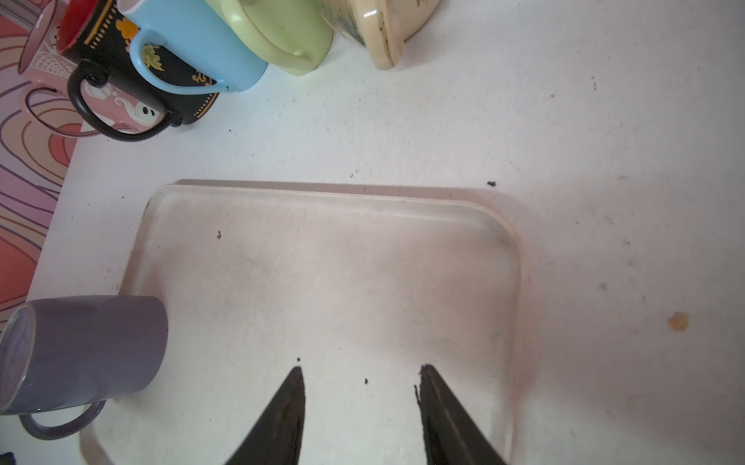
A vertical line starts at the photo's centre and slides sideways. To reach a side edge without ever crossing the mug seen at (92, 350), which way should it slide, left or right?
Right

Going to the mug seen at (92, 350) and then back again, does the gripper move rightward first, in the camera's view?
No

